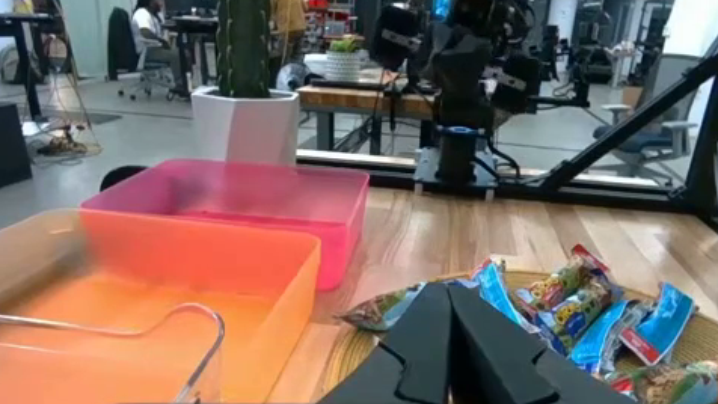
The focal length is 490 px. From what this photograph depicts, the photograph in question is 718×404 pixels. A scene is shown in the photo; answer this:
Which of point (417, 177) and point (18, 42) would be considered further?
point (18, 42)

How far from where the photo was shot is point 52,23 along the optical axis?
3.99 metres

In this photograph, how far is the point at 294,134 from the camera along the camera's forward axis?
708 millimetres

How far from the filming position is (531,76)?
53.3 centimetres

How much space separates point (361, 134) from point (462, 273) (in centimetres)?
193.2

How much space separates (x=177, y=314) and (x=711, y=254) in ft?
2.00

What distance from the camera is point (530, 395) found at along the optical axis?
2.25 inches

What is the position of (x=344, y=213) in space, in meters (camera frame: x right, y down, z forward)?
(-0.017, 0.015, 0.618)

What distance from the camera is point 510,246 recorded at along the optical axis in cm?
56.7

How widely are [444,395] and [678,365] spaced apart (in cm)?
38.8

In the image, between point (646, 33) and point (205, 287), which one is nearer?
point (205, 287)

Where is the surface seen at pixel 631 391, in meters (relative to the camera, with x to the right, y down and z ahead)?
(0.183, 0.127, 0.304)

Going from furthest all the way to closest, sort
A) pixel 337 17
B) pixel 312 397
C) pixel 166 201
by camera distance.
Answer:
pixel 337 17 > pixel 166 201 > pixel 312 397

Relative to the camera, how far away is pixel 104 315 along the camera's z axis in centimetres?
42.3

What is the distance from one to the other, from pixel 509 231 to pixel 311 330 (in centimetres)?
32.1

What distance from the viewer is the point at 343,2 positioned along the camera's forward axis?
13.099 ft

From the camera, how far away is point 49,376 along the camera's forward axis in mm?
283

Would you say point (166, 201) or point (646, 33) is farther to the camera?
point (646, 33)

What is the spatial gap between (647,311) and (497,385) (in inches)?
14.33

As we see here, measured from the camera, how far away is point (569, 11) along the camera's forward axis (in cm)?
366.2

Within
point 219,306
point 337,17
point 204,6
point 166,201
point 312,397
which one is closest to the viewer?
point 312,397

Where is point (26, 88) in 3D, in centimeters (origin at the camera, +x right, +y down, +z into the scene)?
(-263.1, -89.8, 420.0)

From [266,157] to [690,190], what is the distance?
60.7 centimetres
